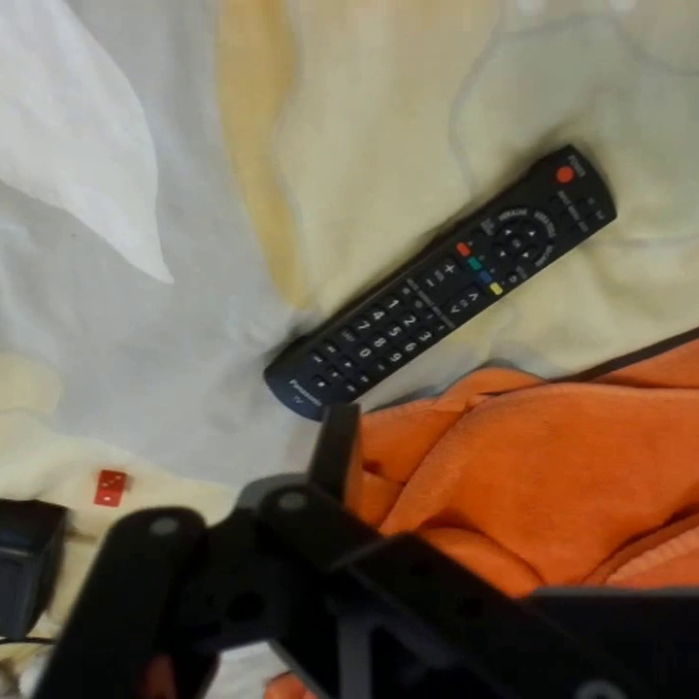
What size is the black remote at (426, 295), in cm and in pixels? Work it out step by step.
Real size ≈ 21.4 cm
Edges: (280, 399), (598, 173)
Size in pixels = √((598 - 280)² + (399 - 173)²) = 390 px
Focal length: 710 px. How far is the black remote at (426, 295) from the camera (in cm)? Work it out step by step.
Distance from the camera = focal length × real size / size in pixels = 710 × 21.4 / 390 = 39.0 cm
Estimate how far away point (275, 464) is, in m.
0.45
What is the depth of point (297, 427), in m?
0.44
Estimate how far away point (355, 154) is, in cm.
35.8
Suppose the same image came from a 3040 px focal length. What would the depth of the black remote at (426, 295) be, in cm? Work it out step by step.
Distance from the camera = focal length × real size / size in pixels = 3040 × 21.4 / 390 = 166.8 cm
